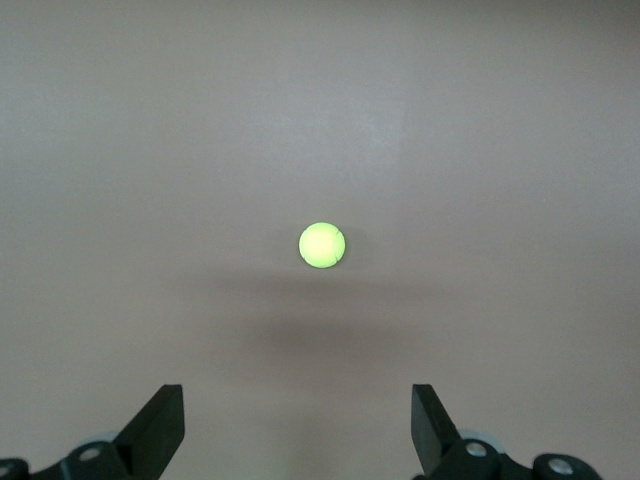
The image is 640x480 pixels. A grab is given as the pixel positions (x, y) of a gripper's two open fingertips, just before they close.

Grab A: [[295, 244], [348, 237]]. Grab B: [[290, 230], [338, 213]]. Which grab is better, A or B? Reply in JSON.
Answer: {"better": "A", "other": "slips"}

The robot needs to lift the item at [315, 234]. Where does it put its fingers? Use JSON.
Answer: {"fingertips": [[294, 236], [350, 251]]}

